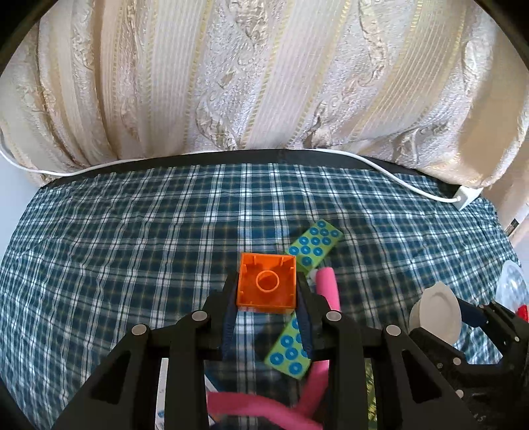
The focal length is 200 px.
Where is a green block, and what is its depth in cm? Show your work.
Pixel: (314, 244)
Opposite edges: (303, 234), (325, 256)
Apparent span = √((325 − 303)² + (256 − 234)²) = 31 px
True span ≈ 3.0 cm
Depth = focal length × true span ÷ apparent span = 200 × 3.0 ÷ 31 = 19.4 cm
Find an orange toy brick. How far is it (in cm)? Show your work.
Pixel: (267, 277)
Opposite edges: (238, 281), (295, 284)
Apparent span = √((295 − 238)² + (284 − 281)²) = 57 px
True span ≈ 3.0 cm
Depth = focal length × true span ÷ apparent span = 200 × 3.0 ÷ 57 = 10.5 cm
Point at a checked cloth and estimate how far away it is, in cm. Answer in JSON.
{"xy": [109, 253], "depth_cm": 17.9}
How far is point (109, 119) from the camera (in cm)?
22.8
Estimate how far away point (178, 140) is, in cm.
28.3
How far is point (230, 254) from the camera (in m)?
0.192
